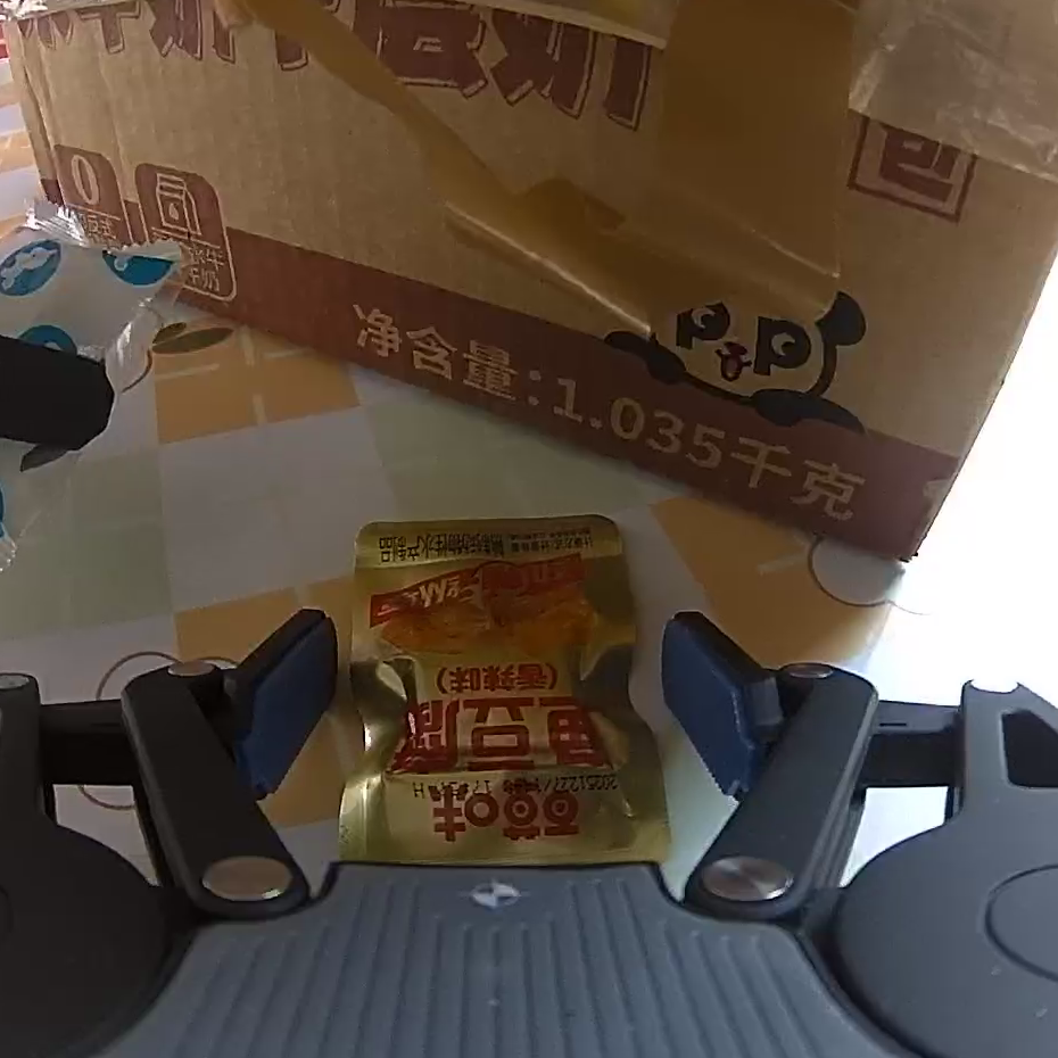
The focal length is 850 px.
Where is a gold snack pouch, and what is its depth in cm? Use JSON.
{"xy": [493, 634], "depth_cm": 16.5}
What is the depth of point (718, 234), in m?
0.149
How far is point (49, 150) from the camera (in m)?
0.237
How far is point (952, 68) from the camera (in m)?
0.109
